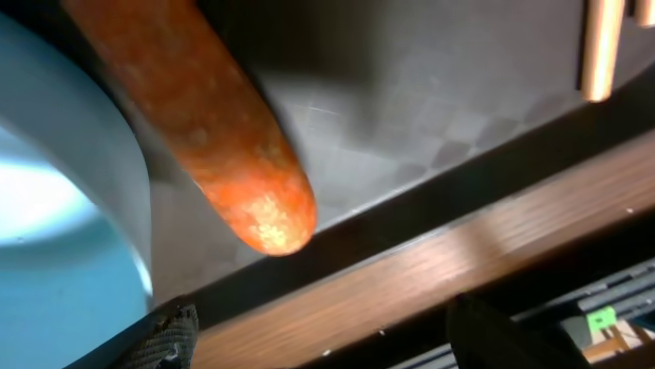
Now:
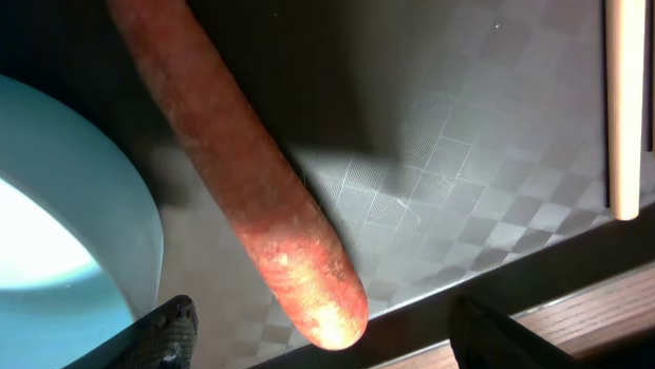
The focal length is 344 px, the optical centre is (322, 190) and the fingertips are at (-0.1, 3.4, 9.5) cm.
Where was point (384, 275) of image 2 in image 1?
[335, 176]
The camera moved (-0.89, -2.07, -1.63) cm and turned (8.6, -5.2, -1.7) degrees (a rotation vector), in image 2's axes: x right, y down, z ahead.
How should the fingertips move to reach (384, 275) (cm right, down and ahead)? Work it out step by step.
Match in image 1: (335, 176)
Lens distortion: small
Without the rotation = (335, 176) rotated by (-8.6, 5.2, 1.7) degrees = (366, 229)
Shift in y = 229 - 275 = -46 px
Pixels from centre = 229 - 190 = 39 px
Depth = (focal length * move down - pixels from centre * move ahead) / shift = (344 * (-2.07) - 39 * (-1.63)) / (-46) = (-712.08 - (-63.57)) / (-46) = -648.51 / (-46) = 14.1 cm
Right of the camera = (x - centre x) * depth / focal length = (384 - 322) * 14.1 / 344 = 2.5 cm
Down from the camera = (y - centre y) * depth / focal length = (275 - 190) * 14.1 / 344 = 3.5 cm
Offset = (right, down, depth) - fingertips = (2.5, 3.5, 14.1) - (-0.1, 3.4, 9.5) = (2.6, 0.1, 4.6) cm
Between the fingers? no
